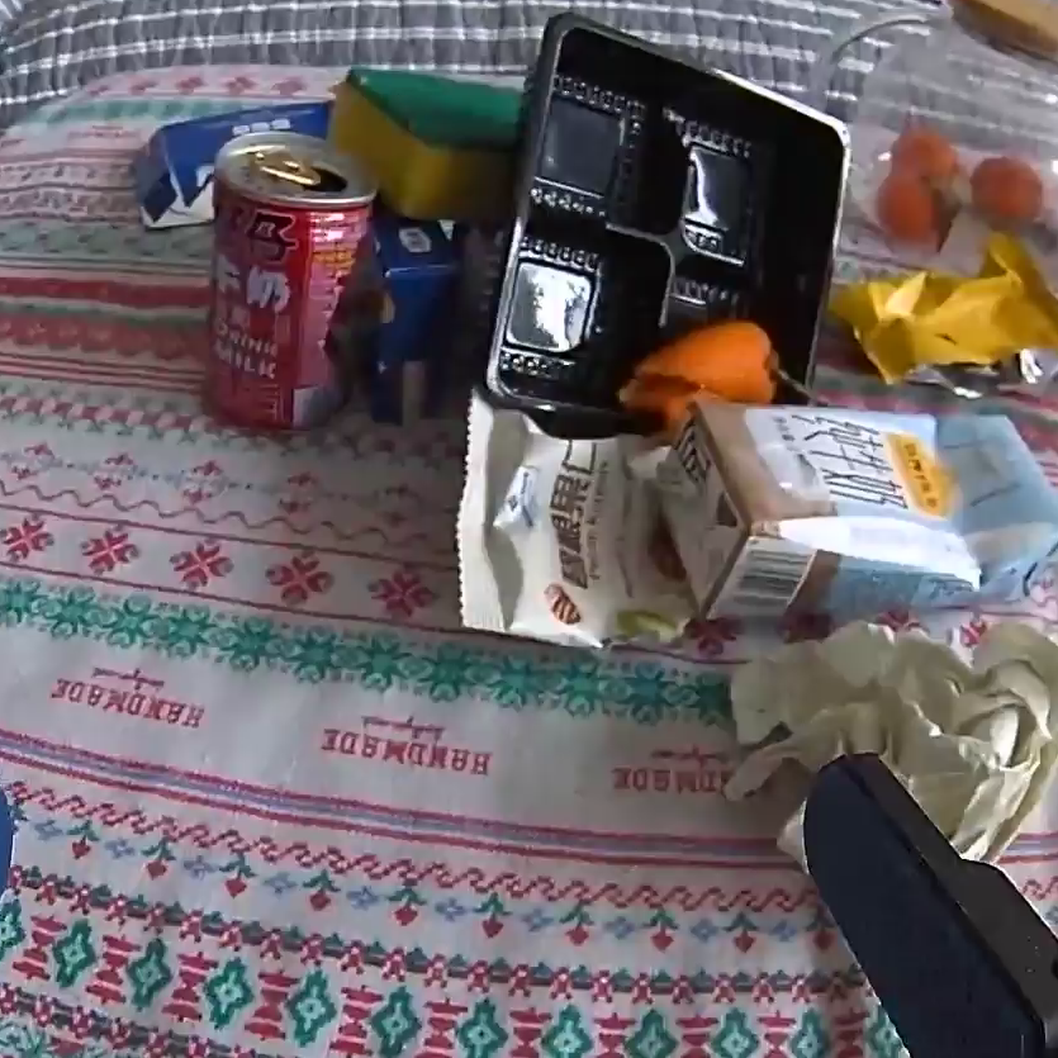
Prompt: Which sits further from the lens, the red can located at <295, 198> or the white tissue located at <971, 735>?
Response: The red can.

